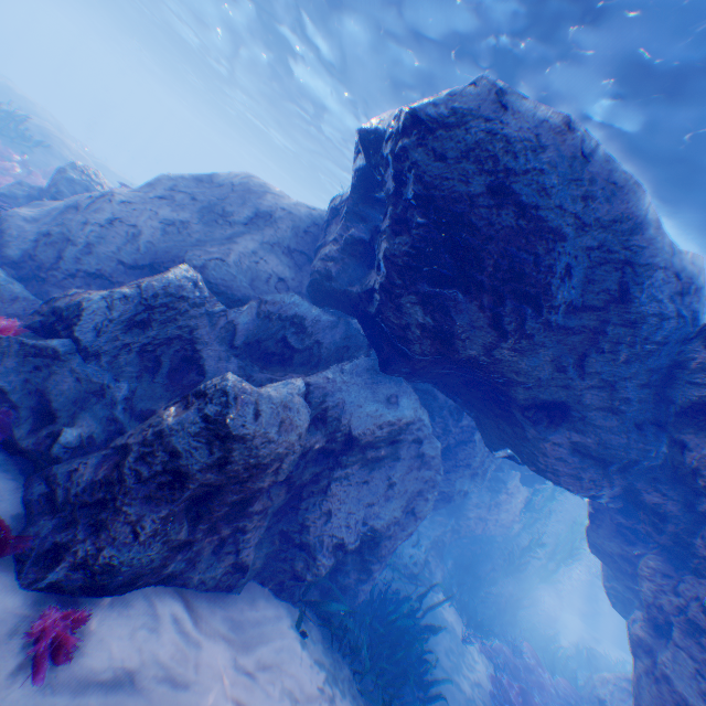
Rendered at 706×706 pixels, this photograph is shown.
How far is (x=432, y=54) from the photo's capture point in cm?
1075

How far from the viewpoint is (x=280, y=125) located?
28.0 m

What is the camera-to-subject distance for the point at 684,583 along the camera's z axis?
504 cm

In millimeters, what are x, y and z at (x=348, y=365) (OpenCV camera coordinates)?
(-83, 213, 5922)

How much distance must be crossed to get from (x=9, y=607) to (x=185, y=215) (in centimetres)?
637

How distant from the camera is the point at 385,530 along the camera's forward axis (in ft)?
20.4

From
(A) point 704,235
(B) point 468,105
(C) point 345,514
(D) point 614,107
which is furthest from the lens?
(A) point 704,235

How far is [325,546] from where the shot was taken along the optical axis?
548 centimetres

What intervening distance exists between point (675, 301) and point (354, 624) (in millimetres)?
6940

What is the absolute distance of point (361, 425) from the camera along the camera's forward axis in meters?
5.56

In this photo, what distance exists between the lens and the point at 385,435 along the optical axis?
5.77 m

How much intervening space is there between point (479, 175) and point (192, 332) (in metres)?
4.28

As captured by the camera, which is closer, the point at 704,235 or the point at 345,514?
the point at 345,514

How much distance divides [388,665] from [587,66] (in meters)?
12.7

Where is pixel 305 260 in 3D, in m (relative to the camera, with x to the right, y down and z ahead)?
(-1.02, -1.95, 7.47)

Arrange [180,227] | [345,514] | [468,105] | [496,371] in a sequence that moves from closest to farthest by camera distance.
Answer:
[468,105], [496,371], [345,514], [180,227]

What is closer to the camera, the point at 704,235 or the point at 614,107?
the point at 614,107

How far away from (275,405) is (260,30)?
2041cm

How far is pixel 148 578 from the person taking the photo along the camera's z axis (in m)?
3.69

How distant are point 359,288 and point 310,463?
302 centimetres

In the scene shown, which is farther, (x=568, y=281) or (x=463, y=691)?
(x=463, y=691)

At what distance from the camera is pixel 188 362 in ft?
16.5

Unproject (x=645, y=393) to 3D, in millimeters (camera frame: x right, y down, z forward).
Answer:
(4152, 571, 5004)
